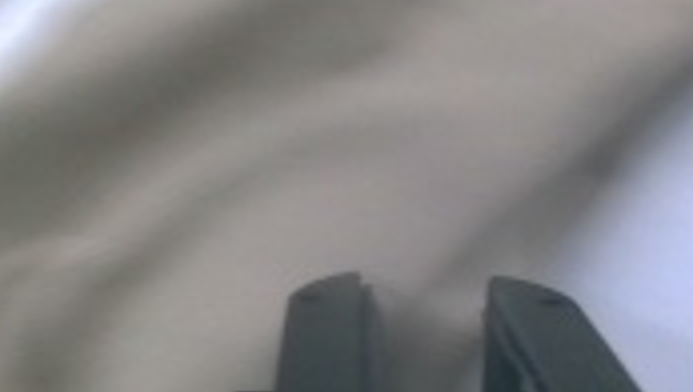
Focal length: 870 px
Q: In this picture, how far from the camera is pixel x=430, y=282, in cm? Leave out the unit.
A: 11.4
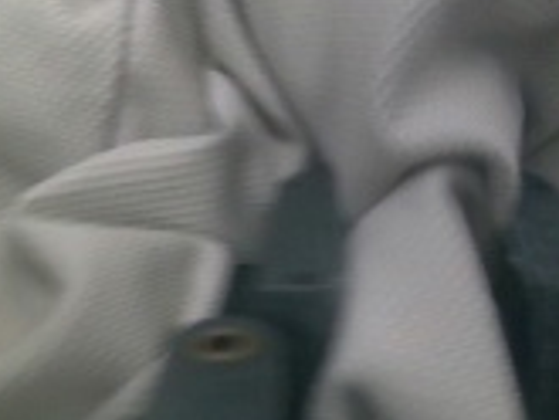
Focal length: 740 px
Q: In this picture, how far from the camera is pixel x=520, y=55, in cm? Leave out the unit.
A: 8.7
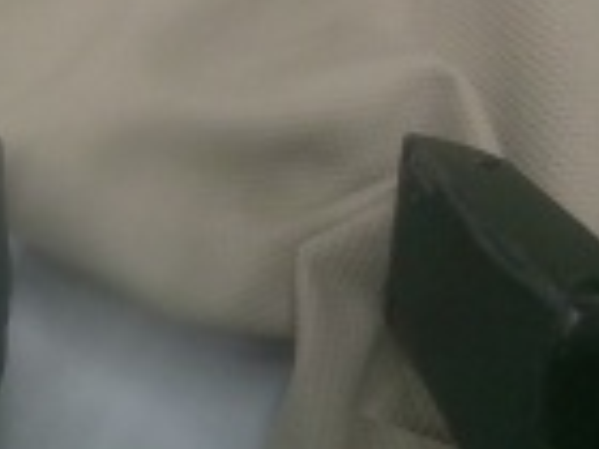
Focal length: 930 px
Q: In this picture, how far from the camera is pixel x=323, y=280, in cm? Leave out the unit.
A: 10.1
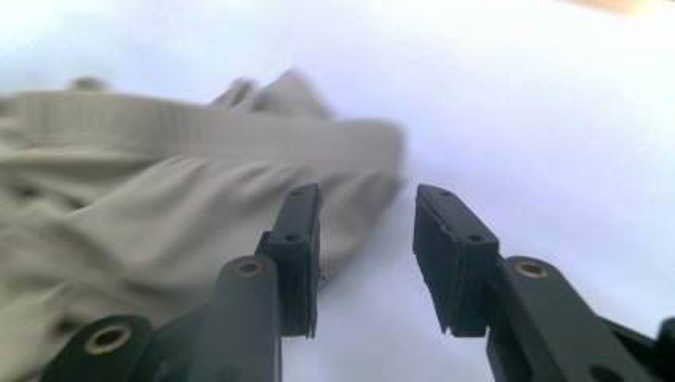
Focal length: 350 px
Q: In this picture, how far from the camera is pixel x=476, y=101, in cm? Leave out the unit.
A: 22.5
